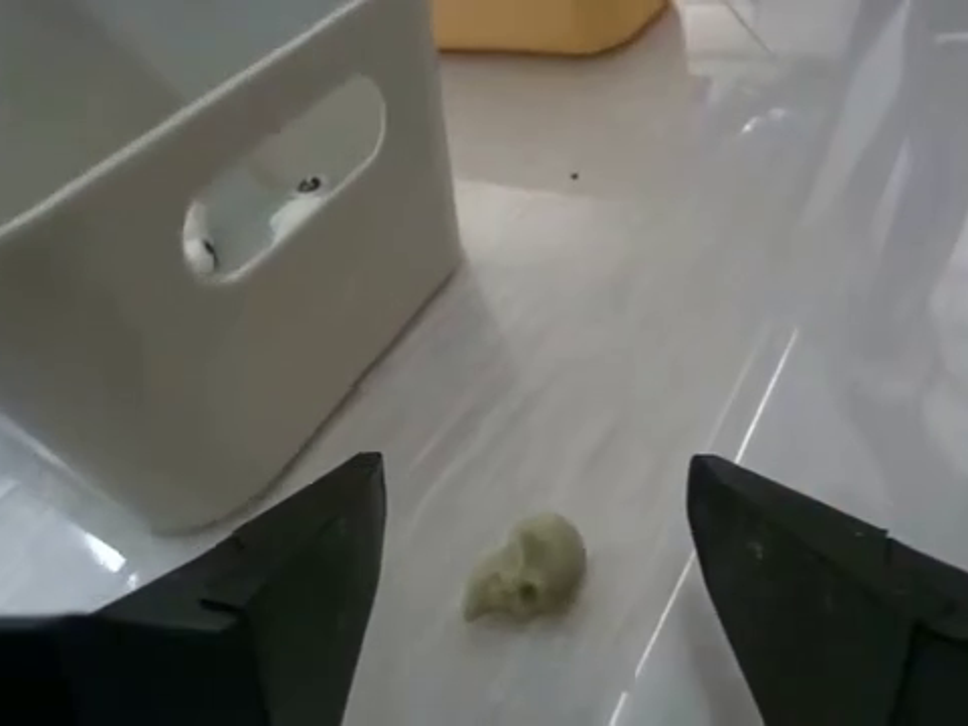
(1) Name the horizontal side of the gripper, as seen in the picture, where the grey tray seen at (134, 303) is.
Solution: left
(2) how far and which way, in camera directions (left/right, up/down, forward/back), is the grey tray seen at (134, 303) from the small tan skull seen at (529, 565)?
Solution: left by 66 mm / up by 46 mm / back by 11 mm
